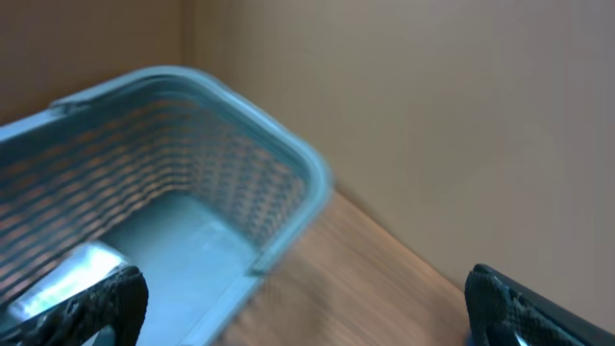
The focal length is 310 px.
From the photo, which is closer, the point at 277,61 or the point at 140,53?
the point at 140,53

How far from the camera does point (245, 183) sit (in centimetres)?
49.4

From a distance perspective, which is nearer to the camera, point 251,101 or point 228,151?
point 228,151

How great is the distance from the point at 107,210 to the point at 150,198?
85 millimetres

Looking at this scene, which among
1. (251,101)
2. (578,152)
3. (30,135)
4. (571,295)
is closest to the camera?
(30,135)

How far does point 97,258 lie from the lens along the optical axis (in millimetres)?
470

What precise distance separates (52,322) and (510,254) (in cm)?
64.9

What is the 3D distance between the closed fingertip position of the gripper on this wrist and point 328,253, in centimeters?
57.4

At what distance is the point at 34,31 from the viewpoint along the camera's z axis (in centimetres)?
42.7

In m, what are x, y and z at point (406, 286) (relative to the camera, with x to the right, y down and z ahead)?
(0.203, 0.236, 0.648)

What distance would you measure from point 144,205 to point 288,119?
0.35m

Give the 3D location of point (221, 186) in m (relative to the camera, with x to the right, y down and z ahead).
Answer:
(-0.152, 0.023, 0.540)

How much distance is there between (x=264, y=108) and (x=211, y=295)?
44.7cm

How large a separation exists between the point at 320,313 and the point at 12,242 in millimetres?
461

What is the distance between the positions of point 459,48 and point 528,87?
0.10 meters

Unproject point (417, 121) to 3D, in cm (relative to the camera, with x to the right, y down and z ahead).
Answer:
(18.5, -8.9, 53.4)

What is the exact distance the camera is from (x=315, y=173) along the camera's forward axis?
0.39 m

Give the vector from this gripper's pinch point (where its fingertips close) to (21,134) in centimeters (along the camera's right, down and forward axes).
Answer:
(-30.3, -7.6, 23.0)

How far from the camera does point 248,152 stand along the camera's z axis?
453mm

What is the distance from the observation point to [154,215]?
562 mm

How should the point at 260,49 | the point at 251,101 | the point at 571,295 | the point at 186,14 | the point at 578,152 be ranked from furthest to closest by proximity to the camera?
the point at 251,101, the point at 260,49, the point at 186,14, the point at 571,295, the point at 578,152

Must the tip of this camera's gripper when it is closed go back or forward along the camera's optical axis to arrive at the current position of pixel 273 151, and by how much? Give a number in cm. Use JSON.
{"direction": "forward", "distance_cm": 33.0}

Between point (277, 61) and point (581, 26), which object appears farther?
point (277, 61)

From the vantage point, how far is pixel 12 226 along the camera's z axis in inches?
14.60

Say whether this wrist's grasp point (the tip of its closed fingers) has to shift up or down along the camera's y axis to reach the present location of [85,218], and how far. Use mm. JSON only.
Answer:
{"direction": "down", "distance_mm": 33}

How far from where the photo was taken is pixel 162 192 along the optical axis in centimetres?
58.0

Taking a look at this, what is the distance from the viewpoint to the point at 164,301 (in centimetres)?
47.8
